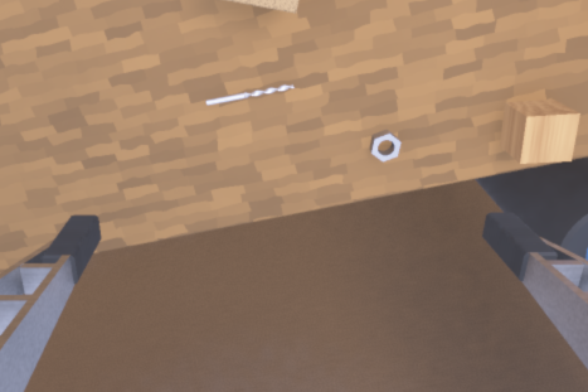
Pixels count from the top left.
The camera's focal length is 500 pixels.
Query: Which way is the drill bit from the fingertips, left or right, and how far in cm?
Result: 1.3 to the left
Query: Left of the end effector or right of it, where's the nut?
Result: right
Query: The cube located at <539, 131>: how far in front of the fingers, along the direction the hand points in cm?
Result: 20.7
